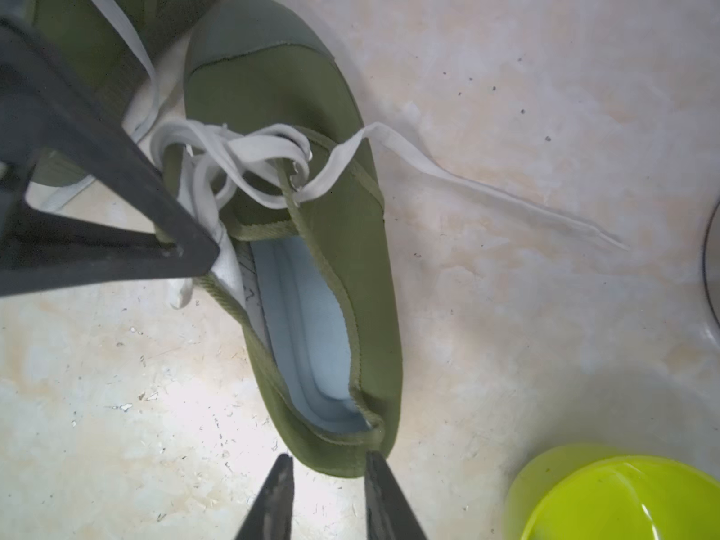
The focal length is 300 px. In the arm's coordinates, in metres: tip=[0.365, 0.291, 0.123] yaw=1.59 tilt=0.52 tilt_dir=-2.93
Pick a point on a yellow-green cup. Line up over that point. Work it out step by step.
Yellow-green cup: at (589, 492)
Going straight down, the gripper lands at: (345, 401)
Offset right in the image ≈ 0.140 m
Offset up in the image ≈ -0.057 m
Image right, in the arm's axes = (cos(yaw), sin(yaw)) = (cos(1.59), sin(1.59)) = (-0.019, 1.000)
Image up, in the arm's axes = (-sin(yaw), cos(yaw)) = (-1.000, -0.019)
Move = offset right × image right + offset up × image up = 0.140 × (-0.019, 1.000) + (-0.057) × (-1.000, -0.019) = (0.054, 0.141) m
Goal = tip + move = (0.365, 0.291) + (0.054, 0.141) = (0.419, 0.432) m
Length of the move = √(0.054² + 0.141²) = 0.151 m
Lined up before the move (within 0.02 m)? 0.151 ≥ 0.02, so no
